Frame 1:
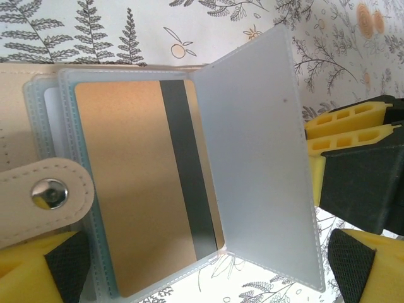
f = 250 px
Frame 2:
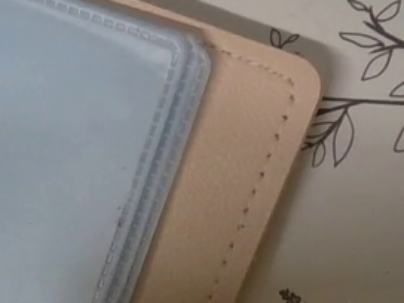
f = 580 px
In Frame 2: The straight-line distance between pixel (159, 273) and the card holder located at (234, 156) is 2.2 centimeters.
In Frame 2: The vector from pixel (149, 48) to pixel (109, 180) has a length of 2.1 centimeters.
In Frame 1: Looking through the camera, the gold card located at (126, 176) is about 10.0 centimeters away.
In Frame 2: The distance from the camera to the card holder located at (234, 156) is 8.8 centimeters.
